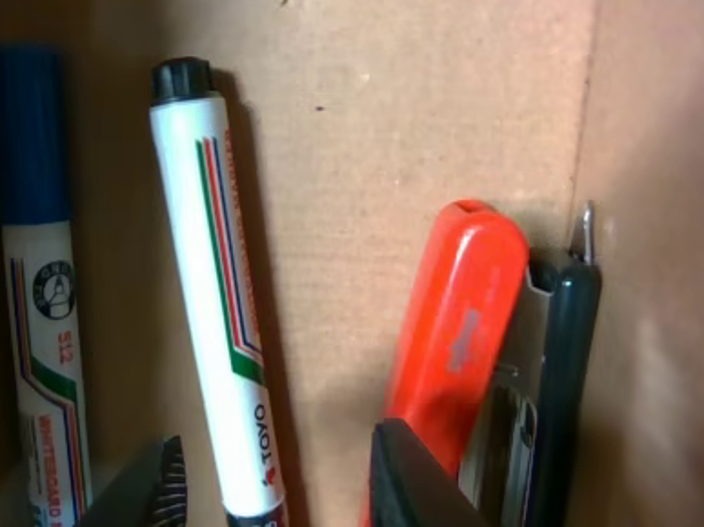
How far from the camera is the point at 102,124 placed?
12.8 centimetres

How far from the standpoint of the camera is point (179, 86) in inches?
4.44

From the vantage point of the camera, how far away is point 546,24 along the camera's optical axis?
0.129 m

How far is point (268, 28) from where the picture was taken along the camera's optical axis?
0.125 m

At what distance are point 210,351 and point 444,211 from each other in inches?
2.30

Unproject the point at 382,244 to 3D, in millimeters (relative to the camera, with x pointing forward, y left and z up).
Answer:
(136, -6, 4)

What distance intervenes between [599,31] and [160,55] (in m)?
0.091

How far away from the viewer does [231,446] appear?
128mm

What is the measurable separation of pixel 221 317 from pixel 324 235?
0.099 feet

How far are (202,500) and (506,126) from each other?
11.6 centimetres

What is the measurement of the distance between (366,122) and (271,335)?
0.053 metres

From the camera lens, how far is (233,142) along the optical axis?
0.426 feet

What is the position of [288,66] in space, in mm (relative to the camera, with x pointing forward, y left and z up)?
(127, 14, 43)

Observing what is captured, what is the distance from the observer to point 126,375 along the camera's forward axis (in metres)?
0.141

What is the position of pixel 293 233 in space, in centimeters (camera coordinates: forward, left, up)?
(13.5, 1.4, 0.7)

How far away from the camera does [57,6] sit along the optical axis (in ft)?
0.400

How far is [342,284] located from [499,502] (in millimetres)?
60

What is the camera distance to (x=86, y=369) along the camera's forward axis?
140 mm
